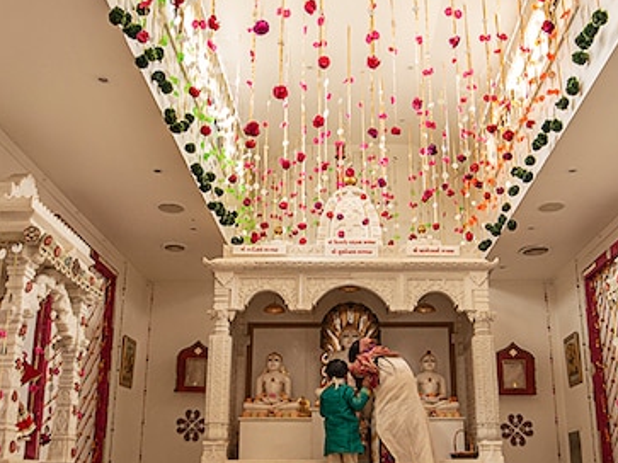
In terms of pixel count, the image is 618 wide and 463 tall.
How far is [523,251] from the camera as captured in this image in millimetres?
8597

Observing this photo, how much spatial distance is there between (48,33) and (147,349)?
5528 millimetres

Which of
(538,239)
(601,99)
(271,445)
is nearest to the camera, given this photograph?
(601,99)

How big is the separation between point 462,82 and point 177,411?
578 cm

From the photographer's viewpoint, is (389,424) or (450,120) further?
(450,120)

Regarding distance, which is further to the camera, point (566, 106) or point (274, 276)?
point (274, 276)

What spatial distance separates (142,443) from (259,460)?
3006 millimetres

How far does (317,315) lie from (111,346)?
258cm

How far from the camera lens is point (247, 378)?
8665 millimetres

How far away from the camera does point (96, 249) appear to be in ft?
27.4

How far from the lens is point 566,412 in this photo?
8.56m

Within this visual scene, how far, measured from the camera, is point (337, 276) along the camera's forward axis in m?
7.51

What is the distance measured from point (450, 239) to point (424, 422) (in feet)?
11.5

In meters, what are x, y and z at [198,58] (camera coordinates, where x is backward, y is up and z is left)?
(-6.91, 1.63, 1.02)

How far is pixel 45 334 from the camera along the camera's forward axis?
6447mm

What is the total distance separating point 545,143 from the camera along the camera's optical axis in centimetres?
623

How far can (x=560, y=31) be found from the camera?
5863 mm

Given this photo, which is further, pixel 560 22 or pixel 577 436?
pixel 577 436

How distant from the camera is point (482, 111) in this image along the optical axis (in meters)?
8.54

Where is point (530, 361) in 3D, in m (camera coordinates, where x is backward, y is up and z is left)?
(-9.03, -1.84, -3.13)

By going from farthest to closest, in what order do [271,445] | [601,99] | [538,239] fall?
[538,239]
[271,445]
[601,99]

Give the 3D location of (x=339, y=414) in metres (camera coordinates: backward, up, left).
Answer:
(-6.22, -1.74, -0.31)

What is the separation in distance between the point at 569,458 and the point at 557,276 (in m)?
2.54
